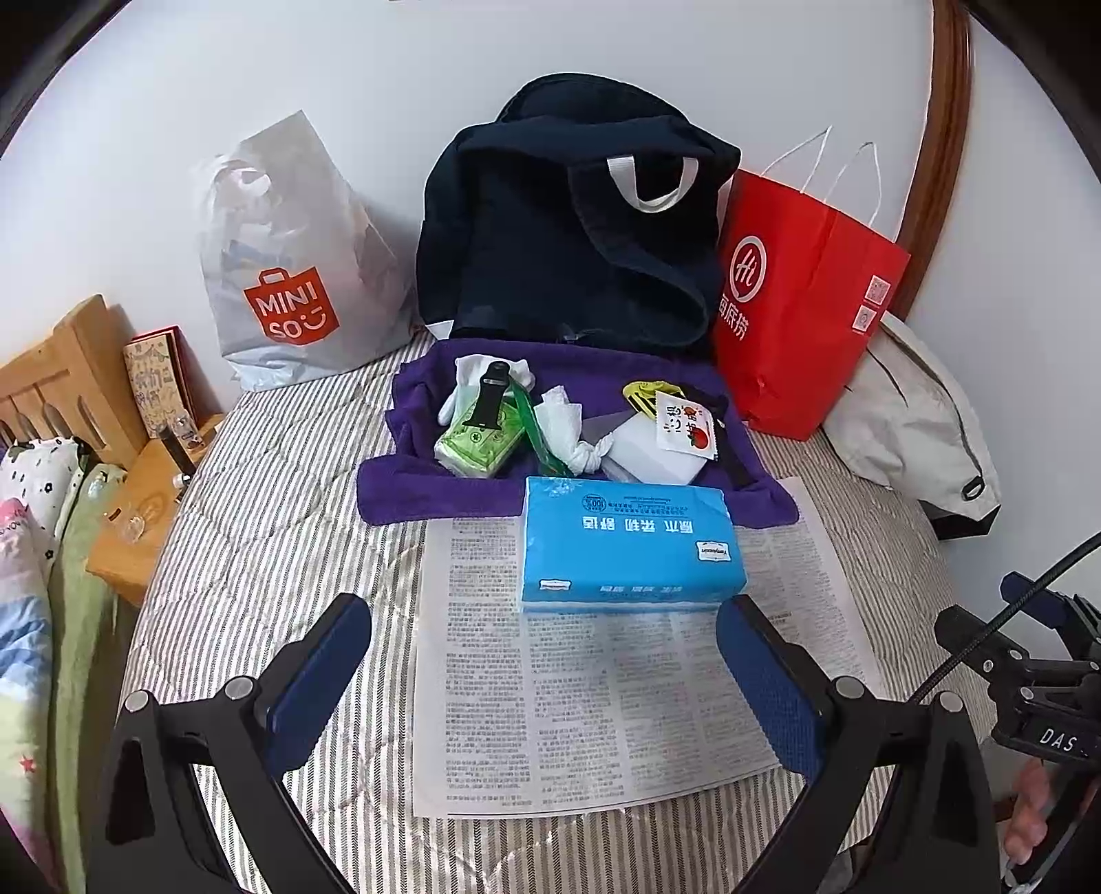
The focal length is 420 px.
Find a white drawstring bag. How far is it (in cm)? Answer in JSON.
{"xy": [307, 290], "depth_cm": 34.1}
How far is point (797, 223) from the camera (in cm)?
30.9
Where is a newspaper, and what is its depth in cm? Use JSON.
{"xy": [537, 715], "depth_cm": 24.4}
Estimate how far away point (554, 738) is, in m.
0.234
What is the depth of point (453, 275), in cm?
46.8
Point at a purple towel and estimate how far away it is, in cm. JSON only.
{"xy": [403, 485], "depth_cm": 32.0}
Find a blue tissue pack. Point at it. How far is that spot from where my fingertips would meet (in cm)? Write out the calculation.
Where the fingertips would meet: pixel (543, 588), depth ≈ 13.1 cm
Blue tissue pack: pixel (602, 544), depth ≈ 27.1 cm
Forward = object depth − fingertip depth = 27.1 − 13.1 = 14.0 cm
Right of the fingertips ≈ 3.8 cm
Down from the fingertips ≈ 0.9 cm
Straight-line distance = √(forward² + right² + down²) = √(14.0² + 3.8² + 0.9²) = 14.5 cm
